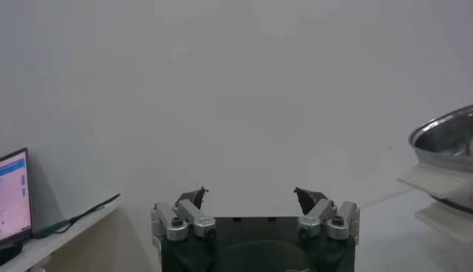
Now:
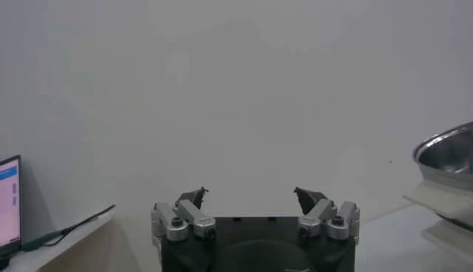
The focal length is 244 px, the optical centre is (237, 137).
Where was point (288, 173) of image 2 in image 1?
[288, 160]
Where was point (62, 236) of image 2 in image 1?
[70, 224]
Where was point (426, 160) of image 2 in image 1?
[422, 144]
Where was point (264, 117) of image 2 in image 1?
[264, 106]
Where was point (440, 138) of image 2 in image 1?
[436, 123]
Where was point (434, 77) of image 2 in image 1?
[435, 61]
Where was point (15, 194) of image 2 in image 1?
[24, 186]
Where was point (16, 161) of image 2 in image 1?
[23, 154]
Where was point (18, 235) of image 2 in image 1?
[28, 224]
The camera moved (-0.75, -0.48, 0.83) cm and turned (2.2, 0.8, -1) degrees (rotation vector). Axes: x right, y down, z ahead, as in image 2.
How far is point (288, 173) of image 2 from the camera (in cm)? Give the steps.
Match in image 1: (288, 160)
Lens distortion: small
Corrected for the turn = (288, 160) rotated by (-2.2, -0.8, 1) degrees = (284, 170)
Shift in x = 284 - 288 = -4 px, too small to triangulate
Estimated depth ≈ 64.6 cm
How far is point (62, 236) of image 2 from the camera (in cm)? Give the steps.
Match in image 1: (70, 224)
Lens distortion: small
Corrected for the turn = (70, 224) rotated by (-2.2, -0.8, 1) degrees = (61, 233)
Shift in y = 233 - 236 = -3 px, too small to triangulate
Estimated depth ≈ 56.0 cm
